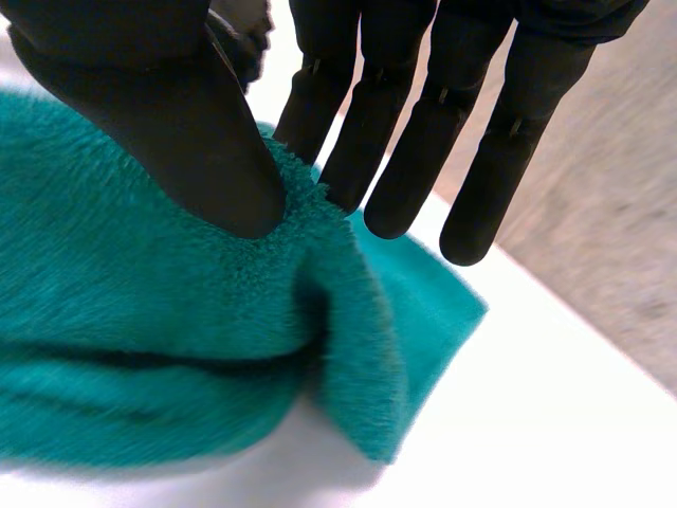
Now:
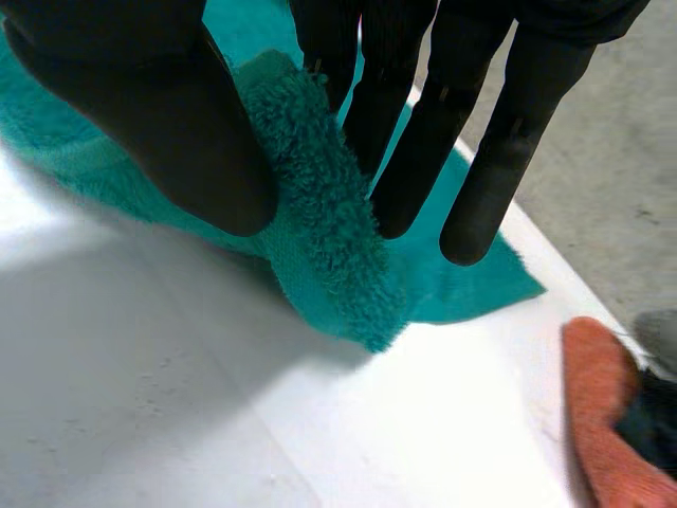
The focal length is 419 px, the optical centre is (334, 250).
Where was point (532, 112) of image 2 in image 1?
on the gripper
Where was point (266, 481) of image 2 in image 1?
out of view
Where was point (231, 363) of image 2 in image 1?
out of view
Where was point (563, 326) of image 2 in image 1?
out of view
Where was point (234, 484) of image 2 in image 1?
out of view
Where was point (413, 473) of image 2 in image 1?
out of view
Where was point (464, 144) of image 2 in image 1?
[600, 338]
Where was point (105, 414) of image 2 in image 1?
out of view
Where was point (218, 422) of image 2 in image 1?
out of view
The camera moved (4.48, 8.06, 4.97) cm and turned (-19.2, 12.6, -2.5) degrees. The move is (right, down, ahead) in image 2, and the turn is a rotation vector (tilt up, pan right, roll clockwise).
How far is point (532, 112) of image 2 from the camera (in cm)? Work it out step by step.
In image 1: it moves with the camera, so can't triangulate
Estimated depth: about 11.4 cm
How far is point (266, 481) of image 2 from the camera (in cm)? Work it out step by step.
In image 1: out of view, so can't triangulate
Estimated depth: about 12.6 cm
